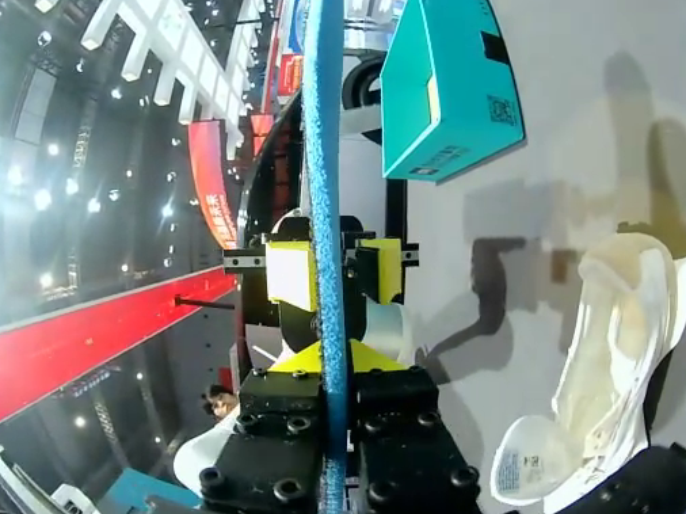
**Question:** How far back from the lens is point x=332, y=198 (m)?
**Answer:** 0.076 m

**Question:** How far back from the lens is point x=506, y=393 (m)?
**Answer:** 0.359 m

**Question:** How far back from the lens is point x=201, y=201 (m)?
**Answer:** 6.054 m

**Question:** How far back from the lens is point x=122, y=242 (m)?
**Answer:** 4.473 m

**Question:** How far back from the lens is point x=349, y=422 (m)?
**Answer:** 0.082 m

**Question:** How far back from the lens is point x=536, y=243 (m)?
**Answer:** 0.326 m

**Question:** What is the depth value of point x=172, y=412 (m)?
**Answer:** 5.427 m

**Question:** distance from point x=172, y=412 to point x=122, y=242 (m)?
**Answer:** 4.271 m

